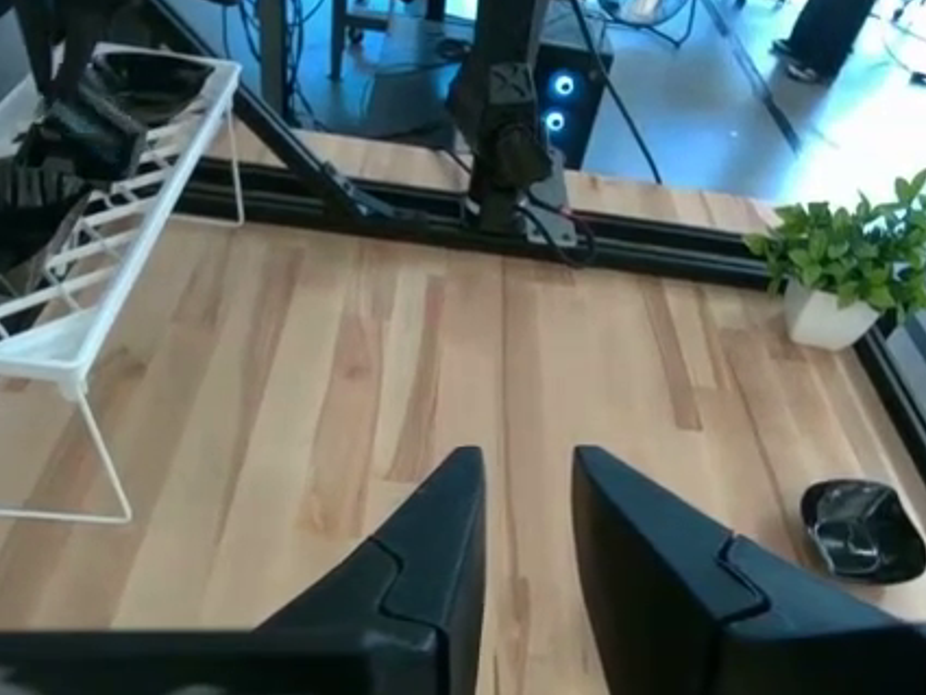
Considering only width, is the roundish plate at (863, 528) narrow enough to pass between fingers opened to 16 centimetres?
yes
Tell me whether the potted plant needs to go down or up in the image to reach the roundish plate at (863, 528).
down
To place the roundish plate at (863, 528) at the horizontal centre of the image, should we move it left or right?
left
